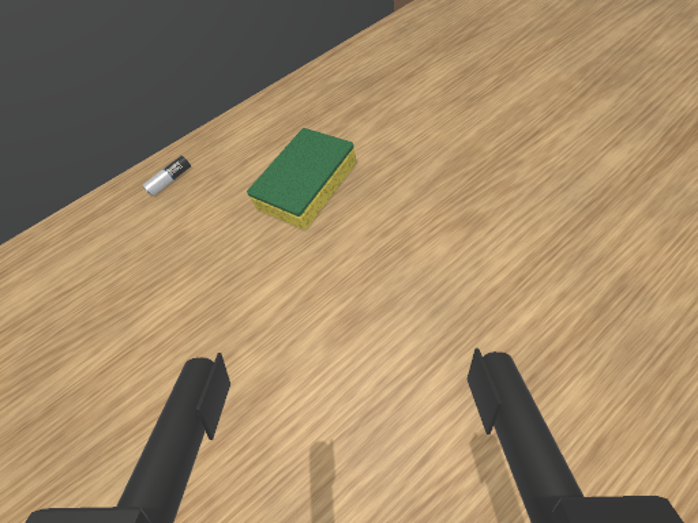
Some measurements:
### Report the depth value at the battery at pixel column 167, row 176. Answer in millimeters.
Around 354 millimeters.

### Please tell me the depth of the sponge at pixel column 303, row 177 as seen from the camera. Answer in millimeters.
Around 304 millimeters.

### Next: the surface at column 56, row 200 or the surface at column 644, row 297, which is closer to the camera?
The surface at column 644, row 297, it seems.

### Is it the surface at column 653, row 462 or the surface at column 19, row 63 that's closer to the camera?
It's the surface at column 653, row 462.

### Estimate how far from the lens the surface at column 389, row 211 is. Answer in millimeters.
Somewhere near 304 millimeters.

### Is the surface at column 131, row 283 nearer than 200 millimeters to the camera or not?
no

